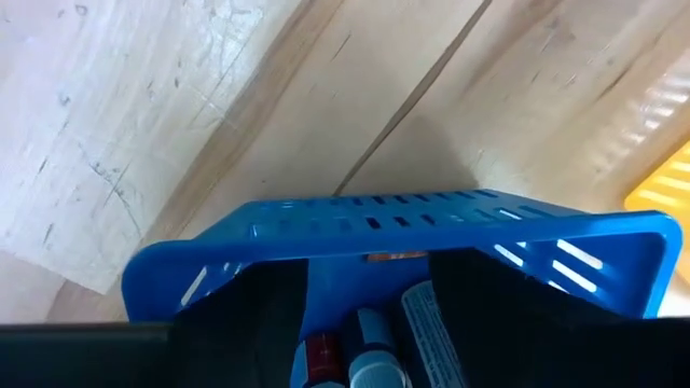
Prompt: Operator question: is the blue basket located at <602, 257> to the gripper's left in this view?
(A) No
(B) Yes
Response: (A) No

